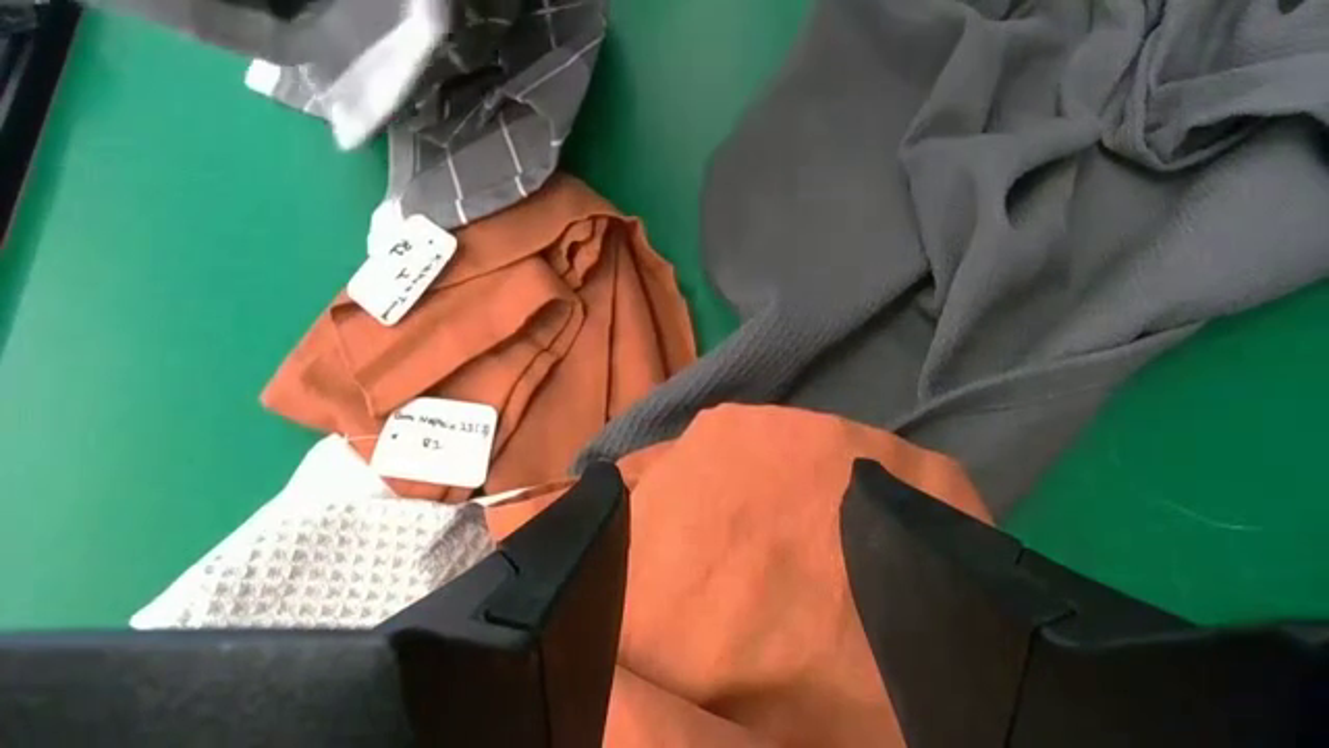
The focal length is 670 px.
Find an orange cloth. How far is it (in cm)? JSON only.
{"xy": [547, 331], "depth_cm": 29.6}
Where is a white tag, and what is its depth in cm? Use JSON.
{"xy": [399, 271], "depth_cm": 30.9}
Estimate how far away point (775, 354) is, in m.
0.259
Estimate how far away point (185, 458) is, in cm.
31.6
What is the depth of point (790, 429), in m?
0.190
